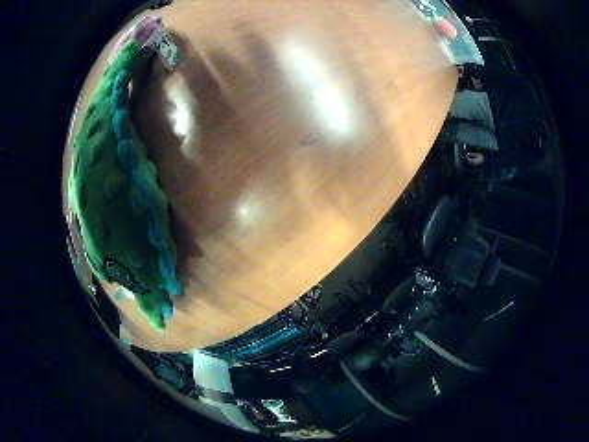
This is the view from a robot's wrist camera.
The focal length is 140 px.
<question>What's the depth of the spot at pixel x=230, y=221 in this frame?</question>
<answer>Approximately 9.4 cm.</answer>
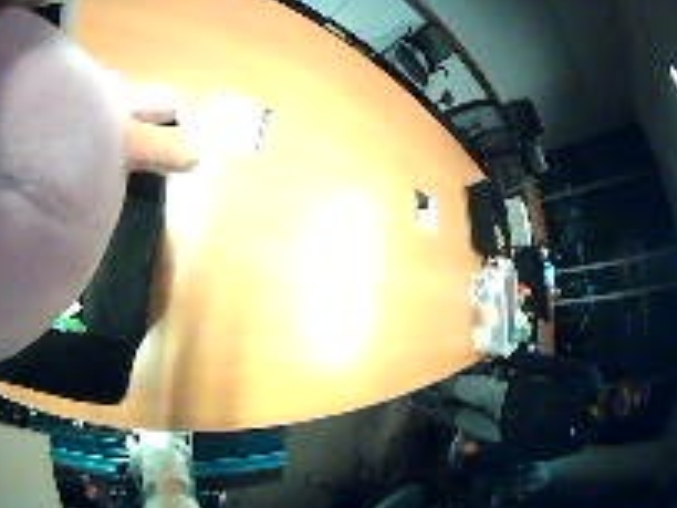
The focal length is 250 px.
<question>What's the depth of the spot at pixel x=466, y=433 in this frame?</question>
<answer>Approximately 117.8 cm.</answer>
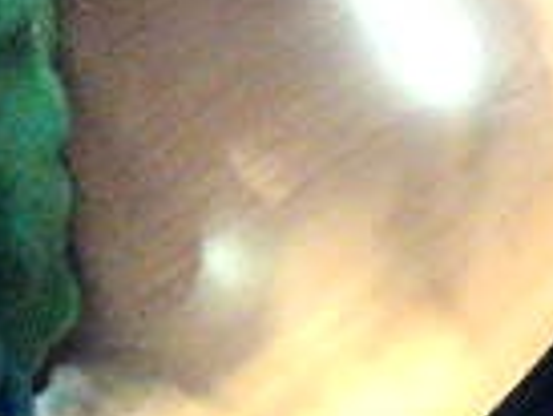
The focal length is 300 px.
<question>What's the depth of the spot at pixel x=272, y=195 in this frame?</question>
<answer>Approximately 7.4 cm.</answer>
